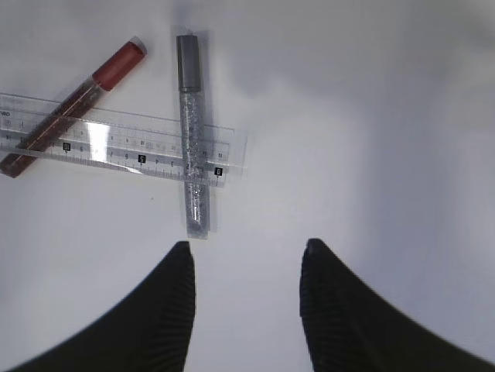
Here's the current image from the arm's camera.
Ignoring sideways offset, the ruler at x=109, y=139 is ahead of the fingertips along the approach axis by 5.1 in.
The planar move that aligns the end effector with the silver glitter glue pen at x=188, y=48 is 1.2 in to the left and 1.8 in up.
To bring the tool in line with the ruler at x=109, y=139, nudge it left.
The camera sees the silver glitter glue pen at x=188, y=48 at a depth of 8.9 in.
